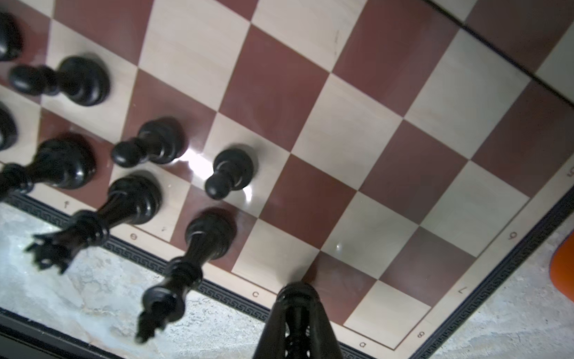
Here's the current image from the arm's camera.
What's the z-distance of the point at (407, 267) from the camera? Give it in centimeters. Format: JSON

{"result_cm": 10.4}

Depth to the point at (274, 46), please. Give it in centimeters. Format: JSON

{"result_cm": 8.1}

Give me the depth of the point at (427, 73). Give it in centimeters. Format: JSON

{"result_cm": 8.0}

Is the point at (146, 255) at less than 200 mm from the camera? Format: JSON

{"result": true}

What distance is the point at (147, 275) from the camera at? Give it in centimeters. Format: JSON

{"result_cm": 13.8}

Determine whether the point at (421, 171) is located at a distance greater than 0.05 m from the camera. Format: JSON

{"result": true}

